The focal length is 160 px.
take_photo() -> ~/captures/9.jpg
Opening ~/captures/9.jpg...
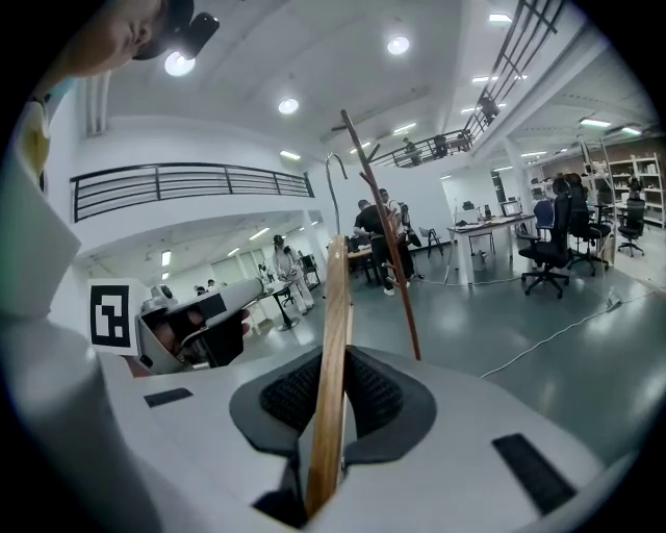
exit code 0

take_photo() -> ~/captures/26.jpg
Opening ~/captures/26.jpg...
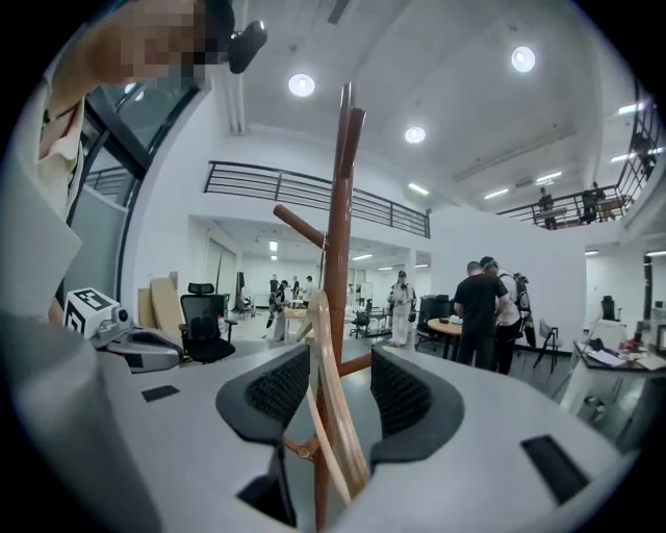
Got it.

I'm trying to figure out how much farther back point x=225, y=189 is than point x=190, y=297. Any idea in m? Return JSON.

{"estimate_m": 1.33}

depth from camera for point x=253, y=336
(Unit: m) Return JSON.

{"estimate_m": 3.57}

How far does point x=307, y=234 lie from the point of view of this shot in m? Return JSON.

{"estimate_m": 0.21}

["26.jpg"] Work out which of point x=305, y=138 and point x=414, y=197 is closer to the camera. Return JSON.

{"estimate": "point x=305, y=138"}

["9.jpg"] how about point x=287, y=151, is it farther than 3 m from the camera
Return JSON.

{"estimate": true}

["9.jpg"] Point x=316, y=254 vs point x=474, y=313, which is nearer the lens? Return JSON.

{"estimate": "point x=474, y=313"}

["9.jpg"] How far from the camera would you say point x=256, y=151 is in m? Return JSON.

{"estimate_m": 4.04}

